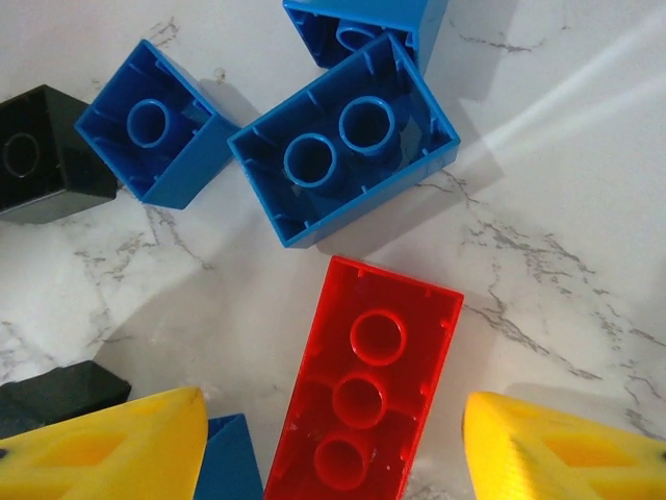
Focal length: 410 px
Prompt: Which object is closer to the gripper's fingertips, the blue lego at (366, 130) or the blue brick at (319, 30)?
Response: The blue lego

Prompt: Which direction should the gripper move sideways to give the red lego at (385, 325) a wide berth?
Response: Left

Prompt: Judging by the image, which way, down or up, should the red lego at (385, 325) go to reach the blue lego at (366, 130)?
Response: Up

